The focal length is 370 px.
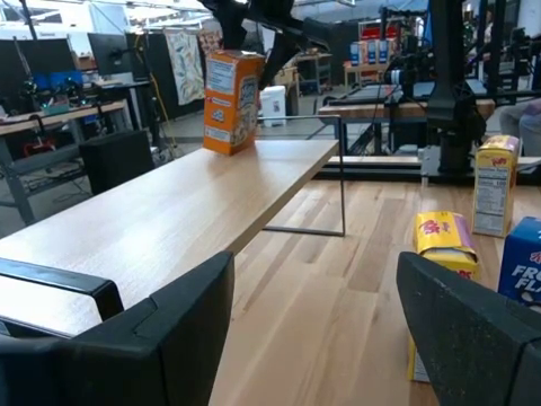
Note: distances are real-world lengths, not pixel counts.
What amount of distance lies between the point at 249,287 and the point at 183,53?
17.016 feet

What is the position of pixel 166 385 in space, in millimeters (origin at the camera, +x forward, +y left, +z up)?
(62, 18, -31)

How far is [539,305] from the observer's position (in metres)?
0.258

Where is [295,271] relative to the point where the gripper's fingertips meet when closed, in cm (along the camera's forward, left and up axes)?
(36.8, -1.8, -6.9)

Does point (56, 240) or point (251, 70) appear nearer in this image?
point (56, 240)

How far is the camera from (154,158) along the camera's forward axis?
4359 millimetres

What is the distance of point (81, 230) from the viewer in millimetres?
301

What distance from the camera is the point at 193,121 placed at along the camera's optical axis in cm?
614.9

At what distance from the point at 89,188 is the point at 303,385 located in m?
3.828

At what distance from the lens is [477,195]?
1.590 ft

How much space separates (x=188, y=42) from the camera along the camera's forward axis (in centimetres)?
510.3

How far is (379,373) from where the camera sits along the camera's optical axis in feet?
1.012

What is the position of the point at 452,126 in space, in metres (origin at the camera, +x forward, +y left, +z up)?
(0.641, -0.328, 0.137)

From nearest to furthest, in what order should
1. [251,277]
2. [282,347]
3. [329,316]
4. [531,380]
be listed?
1. [531,380]
2. [282,347]
3. [329,316]
4. [251,277]

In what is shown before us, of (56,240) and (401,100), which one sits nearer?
(56,240)

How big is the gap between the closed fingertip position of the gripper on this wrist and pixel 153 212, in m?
0.243

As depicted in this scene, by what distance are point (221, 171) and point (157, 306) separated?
0.347 metres

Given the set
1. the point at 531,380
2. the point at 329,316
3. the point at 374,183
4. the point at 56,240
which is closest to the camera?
the point at 531,380

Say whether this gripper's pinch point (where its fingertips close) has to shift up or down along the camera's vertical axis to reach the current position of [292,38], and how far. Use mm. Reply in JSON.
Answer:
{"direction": "up", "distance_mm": 217}

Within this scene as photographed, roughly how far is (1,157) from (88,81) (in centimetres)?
123.3

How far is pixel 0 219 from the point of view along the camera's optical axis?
131.43 inches

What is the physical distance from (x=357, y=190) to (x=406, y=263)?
0.638 meters

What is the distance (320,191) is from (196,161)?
0.335 meters

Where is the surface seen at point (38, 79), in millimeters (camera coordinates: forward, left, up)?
(3534, 2186, 1166)

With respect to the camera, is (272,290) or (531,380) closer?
(531,380)

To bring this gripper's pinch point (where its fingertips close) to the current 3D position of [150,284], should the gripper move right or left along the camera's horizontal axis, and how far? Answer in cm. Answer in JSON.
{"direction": "left", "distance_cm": 8.4}

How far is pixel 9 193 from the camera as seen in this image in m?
3.244
